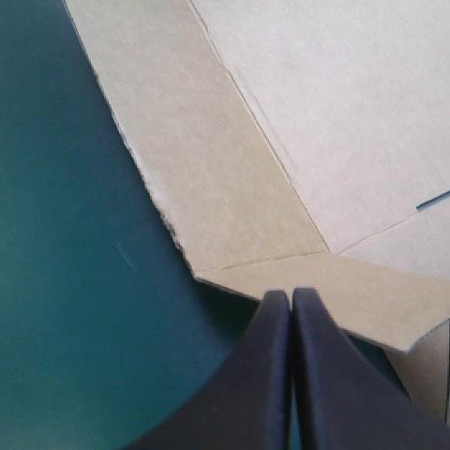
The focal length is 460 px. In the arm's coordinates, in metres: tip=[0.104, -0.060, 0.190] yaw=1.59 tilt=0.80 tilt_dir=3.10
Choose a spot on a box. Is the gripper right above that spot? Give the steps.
Box: pixel (380, 154)
Going straight down, the gripper lands at: (276, 368)
Error right in the image: about 0.066 m
Error up in the image: about 0.124 m
Image right, in the arm's axes = (cos(yaw), sin(yaw)) = (cos(1.59), sin(1.59)) = (-0.019, 1.000)
Image up, in the arm's axes = (-sin(yaw), cos(yaw)) = (-1.000, -0.019)
Move = error right * image right + error up * image up = 0.066 * (-0.019, 1.000) + 0.124 * (-1.000, -0.019) = (-0.125, 0.064) m
New position = tip + move = (0.104, -0.060) + (-0.125, 0.064) = (-0.021, 0.004) m
Length of the move = sqrt((-0.125)^2 + 0.064^2) = 0.140 m
Lined up (within 0.02 m)? 0.140 >= 0.02, so no
